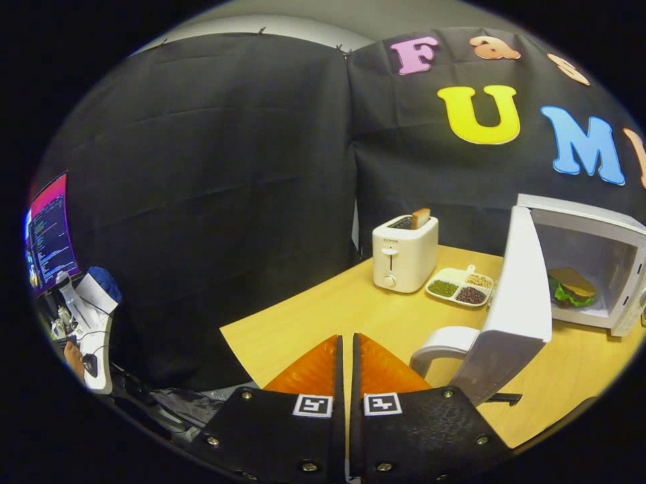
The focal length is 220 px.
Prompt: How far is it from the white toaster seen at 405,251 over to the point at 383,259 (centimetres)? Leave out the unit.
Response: 5.9

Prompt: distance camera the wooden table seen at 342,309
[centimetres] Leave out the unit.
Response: 44.6

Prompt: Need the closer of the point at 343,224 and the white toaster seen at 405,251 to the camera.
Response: white toaster seen at 405,251

